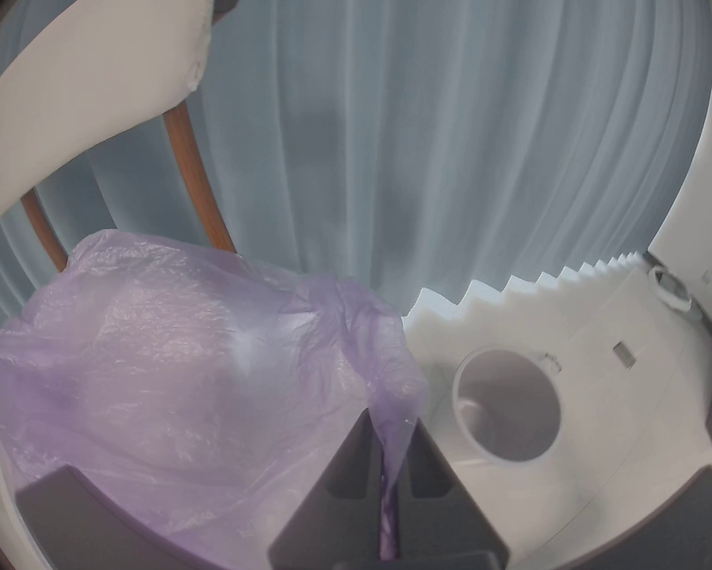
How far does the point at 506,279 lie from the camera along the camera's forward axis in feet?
2.31

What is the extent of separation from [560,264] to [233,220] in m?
1.14

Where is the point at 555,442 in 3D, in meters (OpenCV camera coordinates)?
(0.313, 0.258, 0.243)

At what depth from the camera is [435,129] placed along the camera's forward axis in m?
0.33

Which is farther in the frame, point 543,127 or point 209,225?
point 543,127

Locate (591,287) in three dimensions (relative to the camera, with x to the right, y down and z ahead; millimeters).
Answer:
(1169, 7, 807)

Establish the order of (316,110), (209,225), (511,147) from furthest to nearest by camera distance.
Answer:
1. (511,147)
2. (316,110)
3. (209,225)

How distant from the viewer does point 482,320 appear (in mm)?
711

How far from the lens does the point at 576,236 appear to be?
657 mm

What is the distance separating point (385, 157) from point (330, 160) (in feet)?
0.44

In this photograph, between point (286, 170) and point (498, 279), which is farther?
point (498, 279)

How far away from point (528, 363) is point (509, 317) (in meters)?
0.42

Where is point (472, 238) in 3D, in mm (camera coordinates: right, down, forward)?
(297, -122, 545)

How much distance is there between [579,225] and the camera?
0.63 m

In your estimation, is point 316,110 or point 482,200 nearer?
point 316,110

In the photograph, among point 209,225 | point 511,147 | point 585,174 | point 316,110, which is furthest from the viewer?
point 585,174

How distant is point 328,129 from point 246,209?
183 millimetres

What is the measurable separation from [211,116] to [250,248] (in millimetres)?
224

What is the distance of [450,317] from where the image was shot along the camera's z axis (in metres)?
0.72

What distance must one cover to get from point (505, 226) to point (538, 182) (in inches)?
6.50

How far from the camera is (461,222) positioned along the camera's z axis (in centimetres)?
54.7

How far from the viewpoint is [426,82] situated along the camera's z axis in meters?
0.29

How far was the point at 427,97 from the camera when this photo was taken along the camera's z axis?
0.30m
